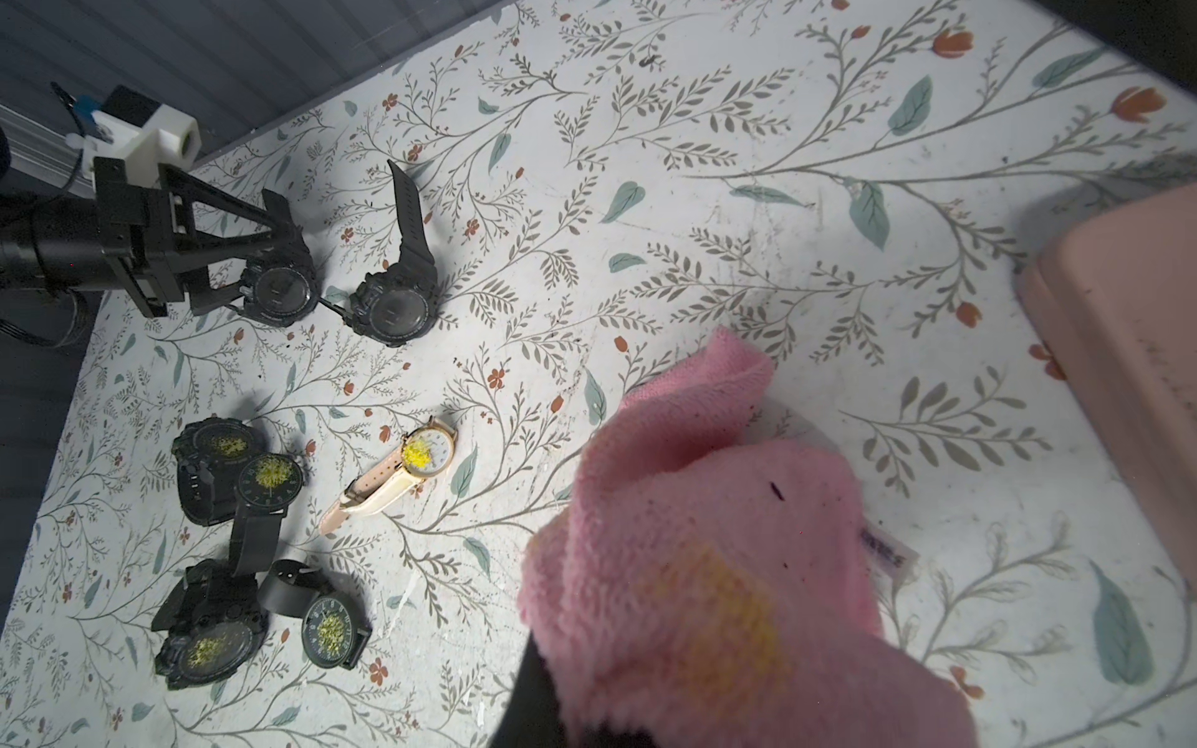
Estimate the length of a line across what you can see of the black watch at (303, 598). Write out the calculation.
Physical size ≈ 8.1 cm
Opposite edges: (272, 564), (358, 659)
Size in pixels = √((358 - 272)² + (659 - 564)²) = 128 px
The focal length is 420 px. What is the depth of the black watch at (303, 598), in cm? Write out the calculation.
Depth = focal length × physical size / size in pixels = 420 × 8.1 / 128 = 26.6 cm
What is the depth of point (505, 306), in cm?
28.5
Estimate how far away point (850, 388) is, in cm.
19.3
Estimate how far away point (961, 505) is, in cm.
16.8
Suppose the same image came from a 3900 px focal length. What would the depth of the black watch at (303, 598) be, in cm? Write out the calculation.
Depth = focal length × physical size / size in pixels = 3900 × 8.1 / 128 = 246.8 cm
